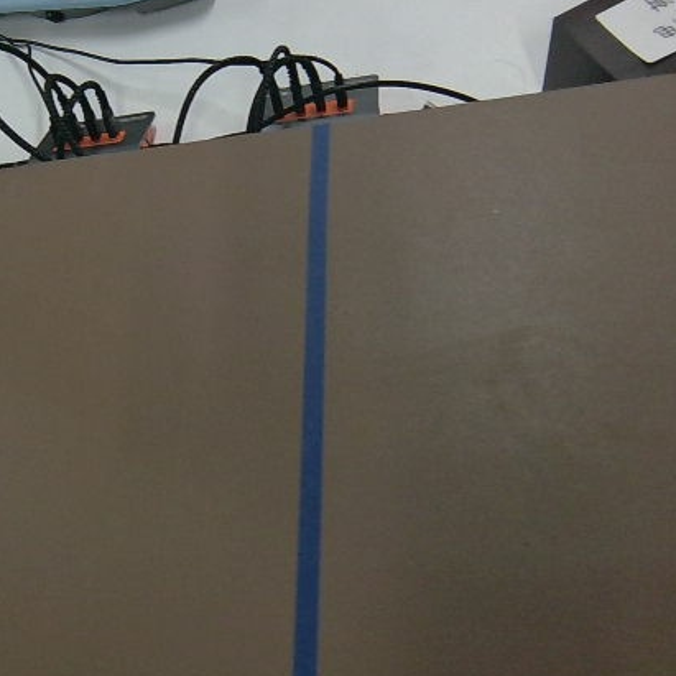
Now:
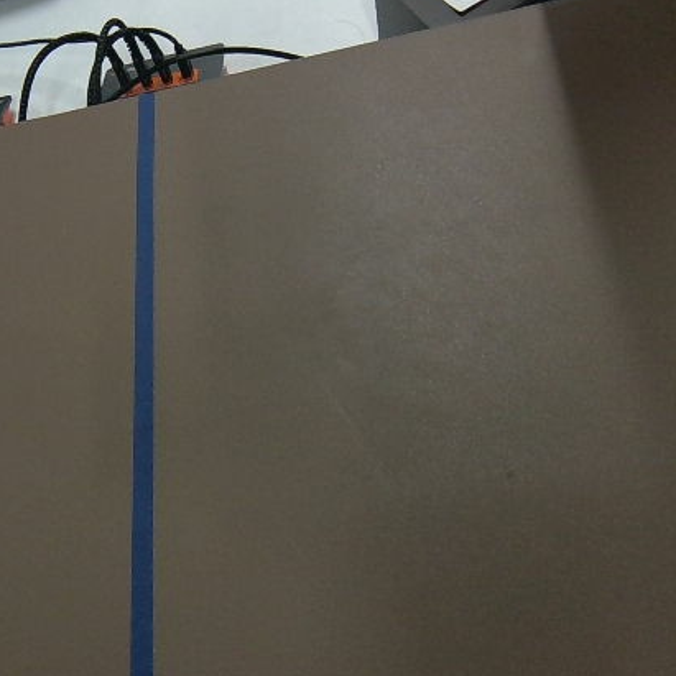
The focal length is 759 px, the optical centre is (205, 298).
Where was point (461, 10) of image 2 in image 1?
[649, 62]
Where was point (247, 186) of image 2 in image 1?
[426, 227]
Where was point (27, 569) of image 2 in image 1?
[188, 598]
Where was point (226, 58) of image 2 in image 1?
[381, 91]
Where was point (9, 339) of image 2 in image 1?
[171, 360]
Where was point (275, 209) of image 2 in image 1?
[457, 253]
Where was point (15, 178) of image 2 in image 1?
[180, 198]
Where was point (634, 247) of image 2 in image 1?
out of view
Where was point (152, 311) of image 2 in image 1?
[323, 346]
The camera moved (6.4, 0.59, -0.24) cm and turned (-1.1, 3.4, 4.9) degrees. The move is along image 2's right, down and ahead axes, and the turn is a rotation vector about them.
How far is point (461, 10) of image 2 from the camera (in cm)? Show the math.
In image 1: (649, 62)
Lens distortion: small
Corrected for the turn = (649, 62) rotated by (1.1, -3.4, -4.9) degrees = (572, 19)
Shift in x = 572 - 461 = 111 px
Pixels from centre = 572 - 205 = 367 px
Depth = (focal length * move right - pixels from centre * move ahead) / shift = (759 * 6.4 - 367 * (-0.24)) / 111 = (4857.6 - (-88.08)) / 111 = 4945.68 / 111 = 44.6 cm
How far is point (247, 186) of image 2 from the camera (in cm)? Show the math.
In image 1: (426, 227)
Lens distortion: small
Corrected for the turn = (426, 227) rotated by (1.1, -3.4, -4.9) degrees = (371, 197)
Shift in x = 371 - 247 = 124 px
Pixels from centre = 371 - 205 = 166 px
Depth = (focal length * move right - pixels from centre * move ahead) / shift = (759 * 6.4 - 166 * (-0.24)) / 124 = (4857.6 - (-39.84)) / 124 = 4897.44 / 124 = 39.5 cm
